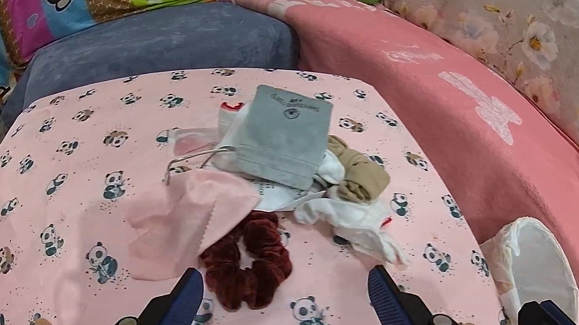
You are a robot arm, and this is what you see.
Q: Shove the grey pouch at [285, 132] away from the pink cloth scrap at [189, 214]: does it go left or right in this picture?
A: right
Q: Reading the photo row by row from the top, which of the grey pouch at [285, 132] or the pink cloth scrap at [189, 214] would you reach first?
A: the grey pouch
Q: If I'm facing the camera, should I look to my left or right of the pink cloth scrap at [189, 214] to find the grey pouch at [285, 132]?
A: left
